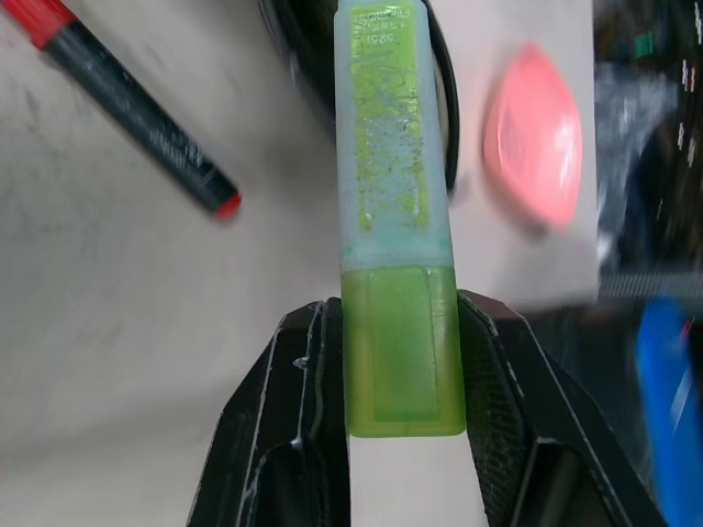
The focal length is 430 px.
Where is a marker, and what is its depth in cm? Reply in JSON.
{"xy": [57, 32], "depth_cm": 15.4}
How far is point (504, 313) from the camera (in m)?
0.08
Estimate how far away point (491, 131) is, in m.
0.37
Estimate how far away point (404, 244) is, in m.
0.09
